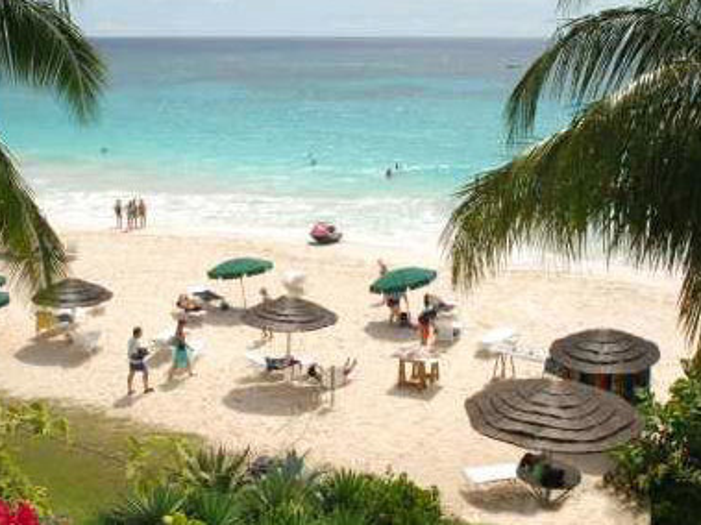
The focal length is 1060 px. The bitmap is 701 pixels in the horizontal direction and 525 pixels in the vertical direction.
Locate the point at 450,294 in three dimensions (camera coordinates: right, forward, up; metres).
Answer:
(1.89, 20.12, -0.61)

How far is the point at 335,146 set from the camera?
5465cm

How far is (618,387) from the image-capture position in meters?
12.9

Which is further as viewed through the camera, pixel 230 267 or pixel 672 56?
pixel 230 267

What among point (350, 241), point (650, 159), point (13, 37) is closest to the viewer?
point (650, 159)

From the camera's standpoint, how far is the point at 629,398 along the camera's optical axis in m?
13.0

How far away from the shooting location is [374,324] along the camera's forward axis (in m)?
18.0

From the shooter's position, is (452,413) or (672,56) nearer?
(672,56)

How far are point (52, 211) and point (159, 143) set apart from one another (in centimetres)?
2354

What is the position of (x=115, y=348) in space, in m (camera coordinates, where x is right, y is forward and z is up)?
(-3.64, 16.20, -1.33)

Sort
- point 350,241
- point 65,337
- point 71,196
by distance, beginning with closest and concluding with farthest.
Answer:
1. point 65,337
2. point 350,241
3. point 71,196

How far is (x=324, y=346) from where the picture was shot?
54.5 feet

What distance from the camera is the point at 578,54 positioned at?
6648 mm

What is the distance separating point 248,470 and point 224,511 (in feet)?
9.48

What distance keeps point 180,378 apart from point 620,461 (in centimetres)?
683

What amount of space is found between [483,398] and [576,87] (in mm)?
4696

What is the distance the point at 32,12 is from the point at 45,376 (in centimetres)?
746

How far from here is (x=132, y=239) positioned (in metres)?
27.0

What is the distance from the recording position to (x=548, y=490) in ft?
35.1

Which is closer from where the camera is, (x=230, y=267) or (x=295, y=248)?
(x=230, y=267)

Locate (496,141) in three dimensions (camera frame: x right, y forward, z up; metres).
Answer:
(7.89, 57.60, 6.56)

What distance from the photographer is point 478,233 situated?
267 inches

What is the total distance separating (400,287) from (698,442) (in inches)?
370
